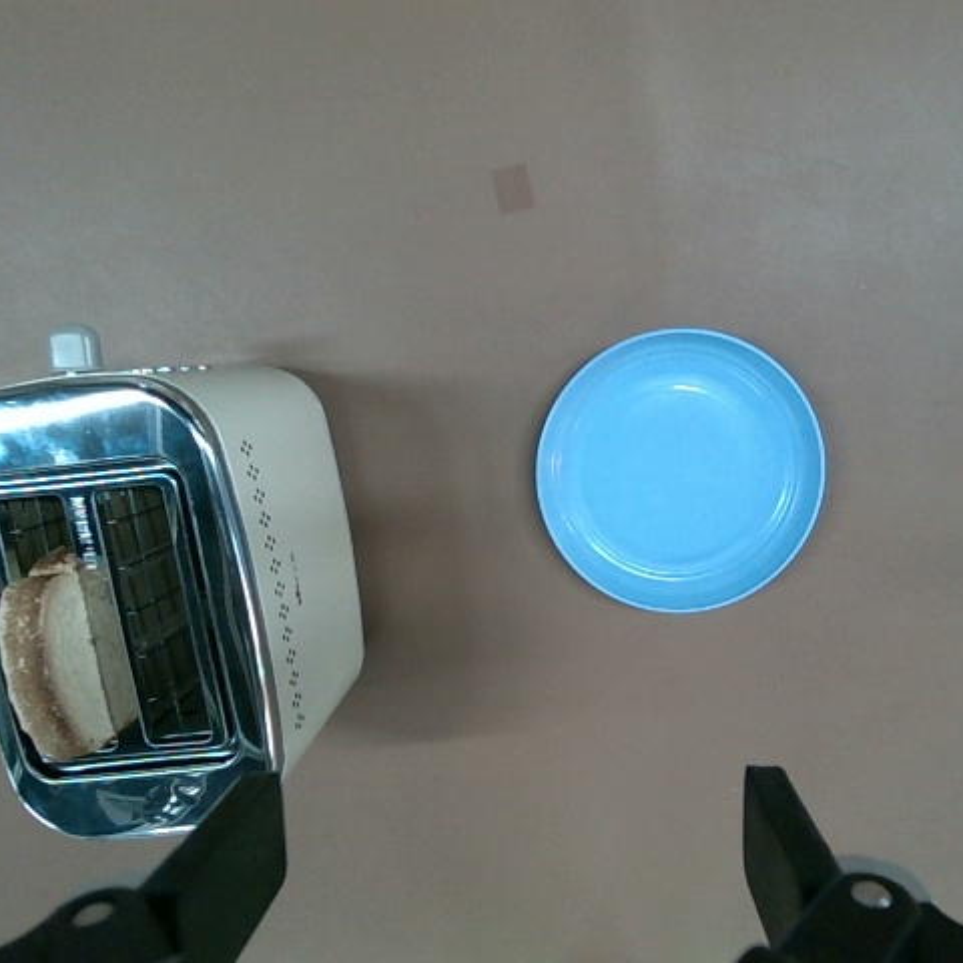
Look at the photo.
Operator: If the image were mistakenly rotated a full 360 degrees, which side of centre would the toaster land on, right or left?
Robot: Left
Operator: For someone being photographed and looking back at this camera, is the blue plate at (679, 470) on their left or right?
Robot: Left
